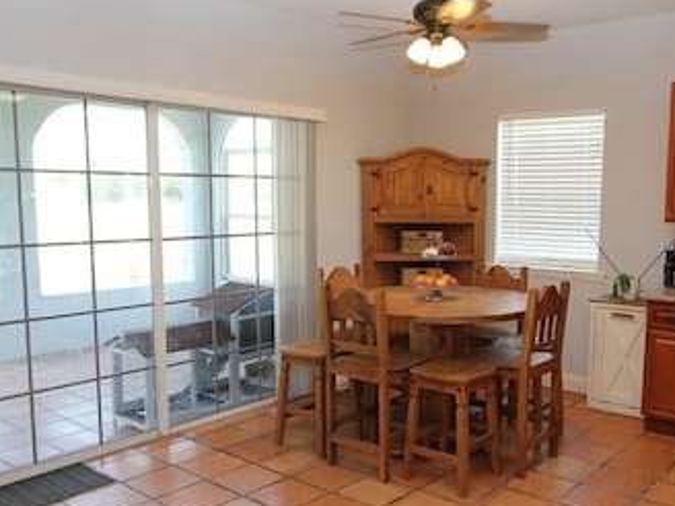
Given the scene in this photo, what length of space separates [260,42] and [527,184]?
2263mm

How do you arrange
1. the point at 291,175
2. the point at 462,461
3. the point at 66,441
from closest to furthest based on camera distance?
the point at 462,461 < the point at 66,441 < the point at 291,175

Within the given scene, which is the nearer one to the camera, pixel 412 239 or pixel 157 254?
pixel 157 254

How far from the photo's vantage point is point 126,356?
13.3 ft

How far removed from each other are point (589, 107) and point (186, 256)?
3.01m

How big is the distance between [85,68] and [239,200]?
1231 mm

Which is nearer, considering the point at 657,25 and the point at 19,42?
the point at 19,42

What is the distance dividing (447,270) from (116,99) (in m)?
2.77

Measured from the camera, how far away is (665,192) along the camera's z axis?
4.28 m

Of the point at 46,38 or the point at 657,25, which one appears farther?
the point at 657,25

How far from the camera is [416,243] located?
523cm

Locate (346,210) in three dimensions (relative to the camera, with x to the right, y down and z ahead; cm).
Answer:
(9, -32, 514)

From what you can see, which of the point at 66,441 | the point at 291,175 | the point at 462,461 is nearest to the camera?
the point at 462,461

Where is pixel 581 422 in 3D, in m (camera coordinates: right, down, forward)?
(1.63, 1.13, 4.24)

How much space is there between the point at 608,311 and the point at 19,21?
3.80 metres

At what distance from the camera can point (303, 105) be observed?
477cm

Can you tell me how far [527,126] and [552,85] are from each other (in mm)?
365

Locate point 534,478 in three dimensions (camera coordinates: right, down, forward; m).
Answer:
(1.05, 1.20, 3.42)

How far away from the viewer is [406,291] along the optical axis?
4256 millimetres

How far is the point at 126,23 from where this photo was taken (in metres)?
3.87

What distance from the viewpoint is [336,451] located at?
3.83 metres

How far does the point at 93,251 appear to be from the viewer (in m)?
3.85

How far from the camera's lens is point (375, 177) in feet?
16.9
